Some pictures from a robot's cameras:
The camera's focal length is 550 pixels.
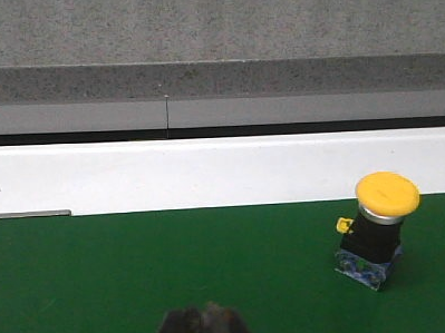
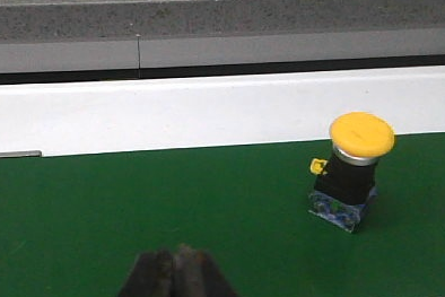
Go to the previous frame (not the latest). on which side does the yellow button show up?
Right
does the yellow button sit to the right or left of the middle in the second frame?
Right
